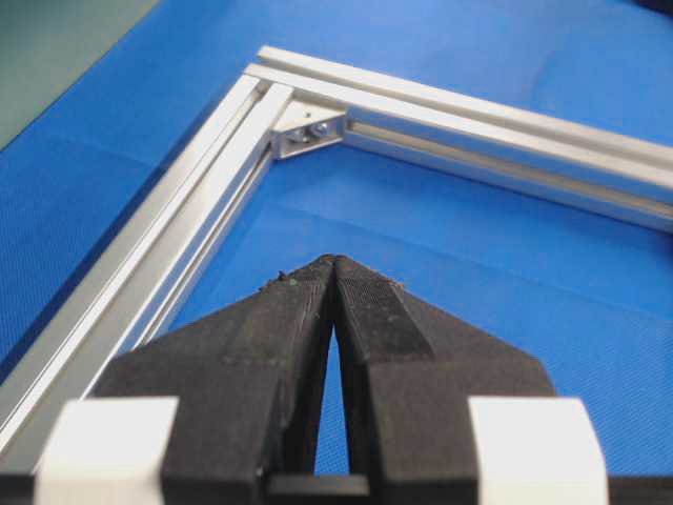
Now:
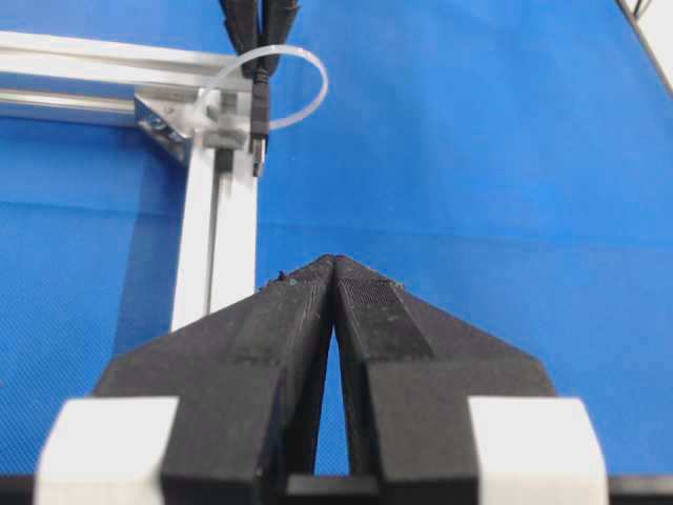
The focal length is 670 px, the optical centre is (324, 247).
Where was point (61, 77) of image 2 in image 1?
[629, 177]
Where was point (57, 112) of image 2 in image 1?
[604, 206]
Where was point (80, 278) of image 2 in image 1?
[647, 391]
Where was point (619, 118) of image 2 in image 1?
out of view
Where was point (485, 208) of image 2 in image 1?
out of view
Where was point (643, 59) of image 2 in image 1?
out of view
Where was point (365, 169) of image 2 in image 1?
out of view
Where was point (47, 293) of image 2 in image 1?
[618, 399]
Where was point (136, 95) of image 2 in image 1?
out of view
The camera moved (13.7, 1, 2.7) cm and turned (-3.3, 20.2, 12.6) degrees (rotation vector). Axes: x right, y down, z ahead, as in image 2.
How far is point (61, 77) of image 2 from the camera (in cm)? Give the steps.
In image 1: (629, 177)
Lens distortion: small
Corrected for the turn = (629, 177) rotated by (3.3, -20.2, -12.6) degrees = (353, 110)
Shift in x = 353 - 61 = 292 px
Pixels from centre = 353 - 324 = 29 px
Depth = (focal length · move right - pixels from centre · move ahead) / shift = (670 · 13.7 - 29 · 2.7) / 292 = (9179 - 78.3) / 292 = 9100.7 / 292 = 31.2 cm
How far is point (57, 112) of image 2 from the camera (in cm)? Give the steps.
In image 1: (604, 206)
Lens distortion: small
Corrected for the turn = (604, 206) rotated by (3.3, -20.2, -12.6) degrees = (337, 140)
Shift in x = 337 - 57 = 280 px
Pixels from centre = 337 - 324 = 13 px
Depth = (focal length · move right - pixels from centre · move ahead) / shift = (670 · 13.7 - 13 · 2.7) / 280 = (9179 - 35.1) / 280 = 9143.9 / 280 = 32.7 cm
